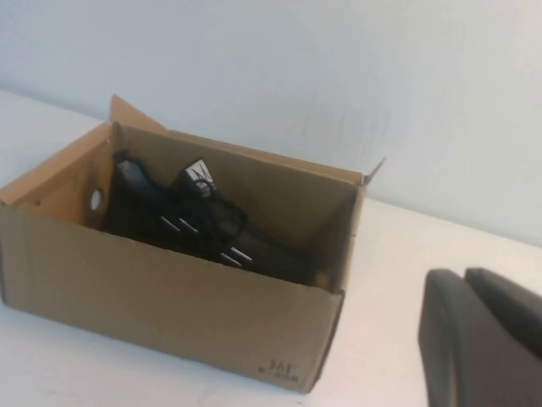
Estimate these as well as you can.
I want to know how far the spot at pixel 136,361 is from the camera. Give it in inches.
Answer:
~18.5 inches
Please compute the straight-line distance between the pale wall at 339,68 and the shoe box at 161,298. Give it in inches.
Answer:
~17.0 inches
which of the pale wall at 339,68 and the shoe box at 161,298 does the camera see from farther away
Answer:
The pale wall
